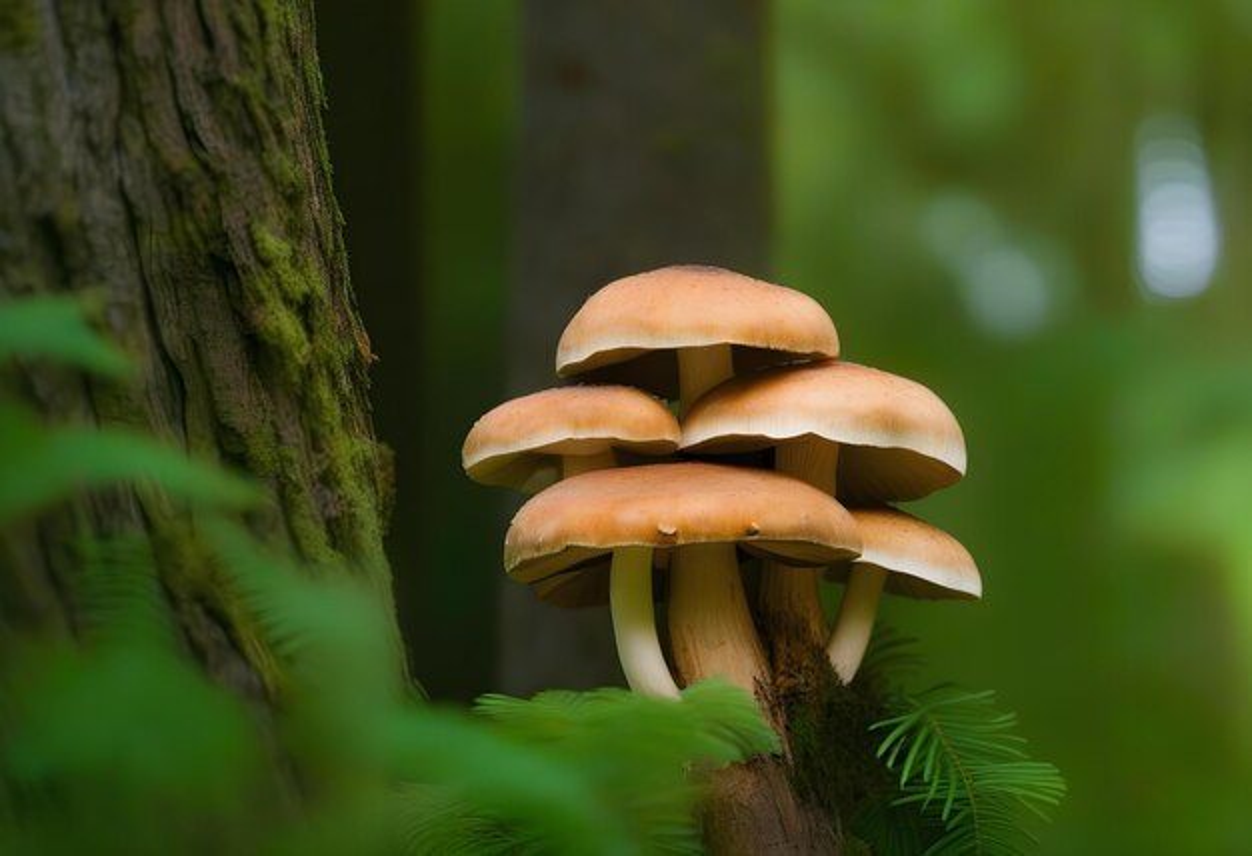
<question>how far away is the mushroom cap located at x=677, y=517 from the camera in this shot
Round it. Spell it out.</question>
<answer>sixteen inches</answer>
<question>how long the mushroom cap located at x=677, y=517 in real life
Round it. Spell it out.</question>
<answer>three inches</answer>
